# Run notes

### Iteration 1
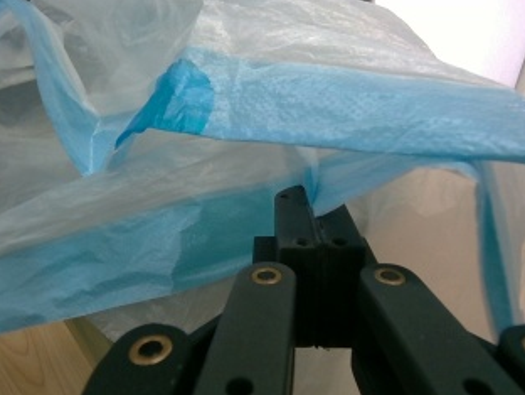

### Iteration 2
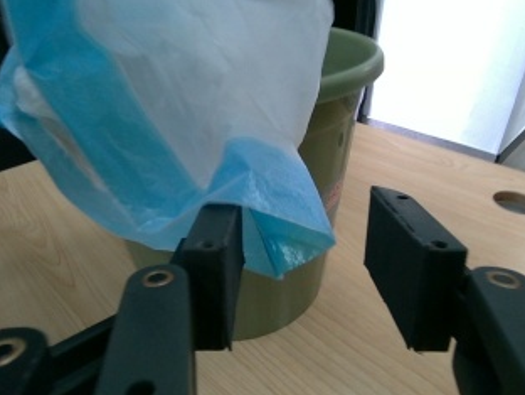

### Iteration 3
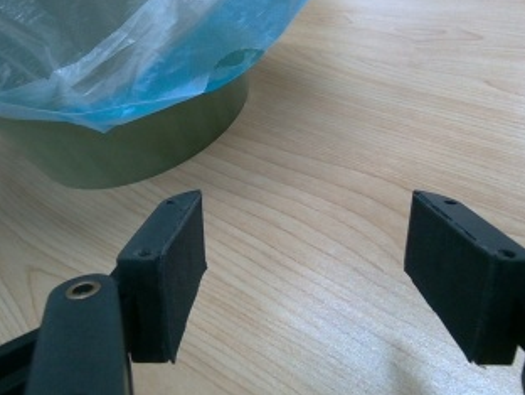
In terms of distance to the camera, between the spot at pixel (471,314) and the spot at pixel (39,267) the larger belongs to the spot at pixel (39,267).
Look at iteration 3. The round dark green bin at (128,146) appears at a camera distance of eight inches.
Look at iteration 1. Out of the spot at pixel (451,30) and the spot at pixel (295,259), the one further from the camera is the spot at pixel (451,30).
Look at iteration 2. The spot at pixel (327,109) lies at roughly seven inches from the camera.
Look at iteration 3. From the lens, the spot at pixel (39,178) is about ten inches away.
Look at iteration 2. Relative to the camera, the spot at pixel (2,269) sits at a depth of fourteen inches.
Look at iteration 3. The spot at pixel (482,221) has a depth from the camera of three inches.
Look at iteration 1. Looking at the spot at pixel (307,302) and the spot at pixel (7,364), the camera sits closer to the spot at pixel (307,302).
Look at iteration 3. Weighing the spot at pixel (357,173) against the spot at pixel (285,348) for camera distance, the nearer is the spot at pixel (285,348).
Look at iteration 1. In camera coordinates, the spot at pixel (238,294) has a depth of three inches.
